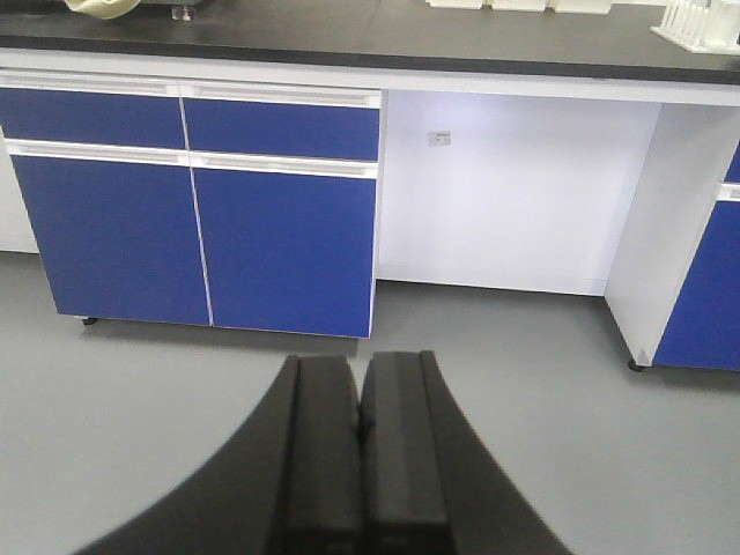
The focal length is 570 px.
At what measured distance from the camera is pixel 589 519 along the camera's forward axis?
103.8 cm

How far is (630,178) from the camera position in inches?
57.15

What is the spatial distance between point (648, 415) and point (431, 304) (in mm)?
577

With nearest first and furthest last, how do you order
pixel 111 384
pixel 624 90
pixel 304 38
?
1. pixel 624 90
2. pixel 304 38
3. pixel 111 384

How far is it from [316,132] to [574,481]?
840mm

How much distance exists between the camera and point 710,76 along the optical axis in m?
0.999

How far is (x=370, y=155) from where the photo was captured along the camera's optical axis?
113.4cm

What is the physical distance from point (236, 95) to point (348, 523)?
1.107 metres

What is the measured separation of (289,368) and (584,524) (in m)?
1.114

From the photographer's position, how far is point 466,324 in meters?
1.508

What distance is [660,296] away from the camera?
1.270 metres

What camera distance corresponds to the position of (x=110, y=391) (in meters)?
1.303

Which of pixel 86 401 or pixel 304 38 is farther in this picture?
pixel 86 401

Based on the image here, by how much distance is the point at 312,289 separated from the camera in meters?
1.311

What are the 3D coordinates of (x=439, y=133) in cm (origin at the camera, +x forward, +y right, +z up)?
(144.9, 19.8, 29.7)

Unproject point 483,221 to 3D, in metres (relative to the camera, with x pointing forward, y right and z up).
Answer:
(1.558, 0.333, 0.080)

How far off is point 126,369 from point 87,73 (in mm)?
676

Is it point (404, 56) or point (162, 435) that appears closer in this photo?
point (404, 56)

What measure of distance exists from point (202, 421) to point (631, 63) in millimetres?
1115

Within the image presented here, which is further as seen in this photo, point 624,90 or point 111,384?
point 111,384

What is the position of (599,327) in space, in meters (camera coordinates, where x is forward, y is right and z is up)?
(1.507, 0.623, -0.203)

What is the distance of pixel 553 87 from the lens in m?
1.016

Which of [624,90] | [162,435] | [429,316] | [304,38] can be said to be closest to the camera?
[624,90]
